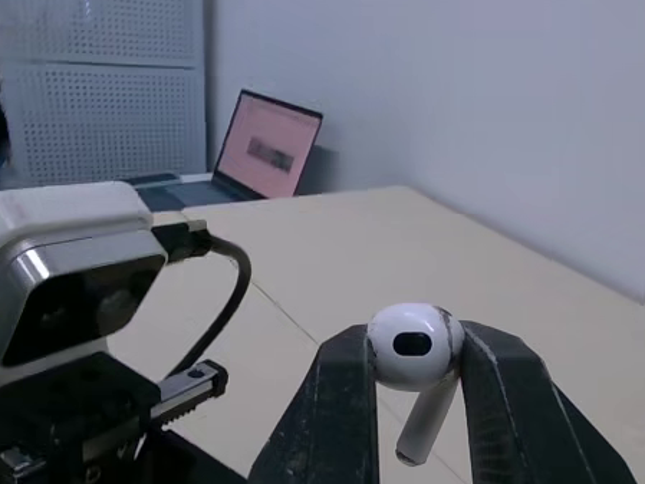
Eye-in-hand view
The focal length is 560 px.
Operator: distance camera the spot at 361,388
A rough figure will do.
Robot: around 7 centimetres
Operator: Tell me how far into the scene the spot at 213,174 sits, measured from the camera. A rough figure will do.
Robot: around 127 centimetres
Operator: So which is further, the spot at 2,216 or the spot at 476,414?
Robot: the spot at 2,216
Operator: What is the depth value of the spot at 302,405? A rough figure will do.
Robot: around 7 centimetres
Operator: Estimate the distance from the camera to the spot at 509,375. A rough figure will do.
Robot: around 7 centimetres
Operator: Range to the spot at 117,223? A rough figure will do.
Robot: around 15 centimetres
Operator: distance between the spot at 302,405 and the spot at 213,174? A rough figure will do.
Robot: around 123 centimetres
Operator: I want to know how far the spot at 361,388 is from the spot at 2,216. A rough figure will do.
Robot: around 10 centimetres
